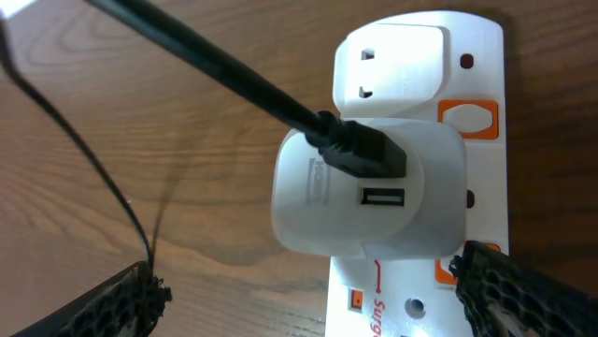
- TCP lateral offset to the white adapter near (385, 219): right 2.8 cm
